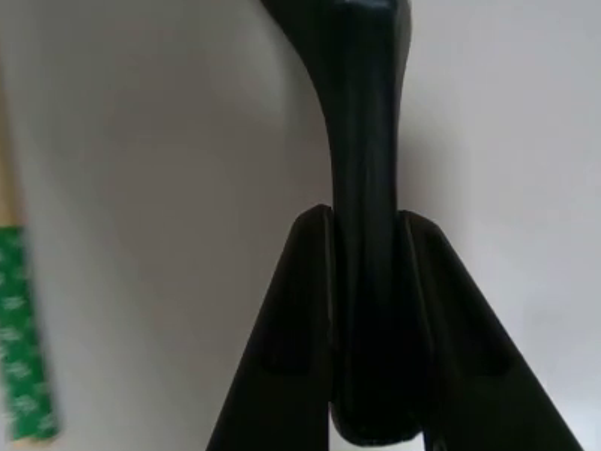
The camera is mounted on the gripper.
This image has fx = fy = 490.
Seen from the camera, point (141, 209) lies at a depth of 17.5 centimeters.
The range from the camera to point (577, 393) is 17.2 centimeters.
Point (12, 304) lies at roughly 17.1 centimeters from the camera.
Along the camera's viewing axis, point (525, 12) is 16.3 centimeters out.
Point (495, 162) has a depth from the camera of 16.7 centimeters.
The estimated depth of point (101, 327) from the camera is 17.9 centimeters.
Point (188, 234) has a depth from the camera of 17.6 centimeters.
